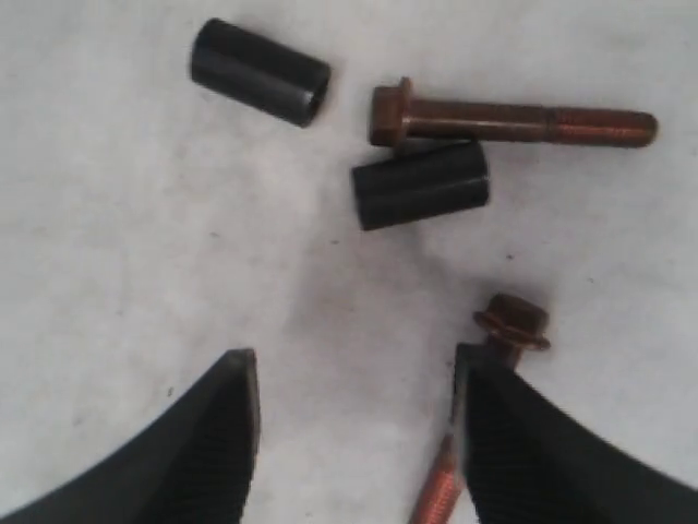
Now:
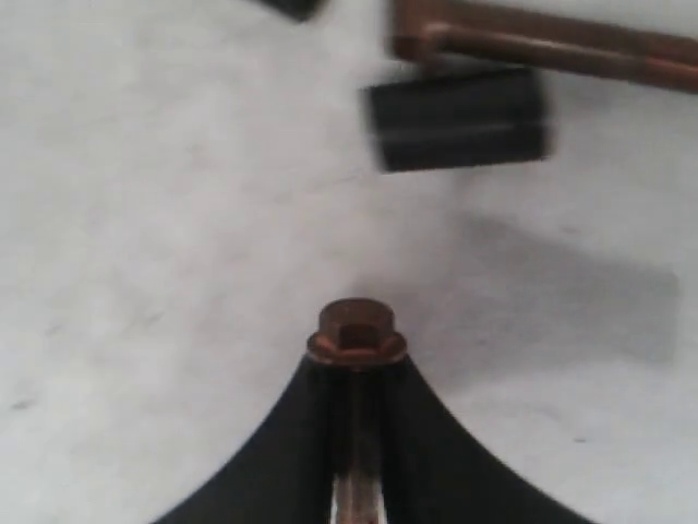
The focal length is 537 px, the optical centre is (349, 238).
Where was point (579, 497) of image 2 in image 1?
hidden
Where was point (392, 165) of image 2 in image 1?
moved
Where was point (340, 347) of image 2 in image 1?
moved
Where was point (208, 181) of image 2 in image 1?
[140, 284]
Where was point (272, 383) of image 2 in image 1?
hidden
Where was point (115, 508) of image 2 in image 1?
out of view
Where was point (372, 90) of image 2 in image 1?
moved
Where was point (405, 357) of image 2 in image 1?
on the gripper
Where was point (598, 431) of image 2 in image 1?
hidden
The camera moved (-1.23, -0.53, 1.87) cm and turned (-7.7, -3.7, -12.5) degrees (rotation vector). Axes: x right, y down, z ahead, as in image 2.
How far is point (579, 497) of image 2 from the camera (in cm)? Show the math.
Same point in image 1: hidden, so can't triangulate
Estimated depth: about 14.1 cm
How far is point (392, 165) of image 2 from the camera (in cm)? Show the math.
Same point in image 1: it moved, so can't triangulate
Estimated depth: about 11.3 cm
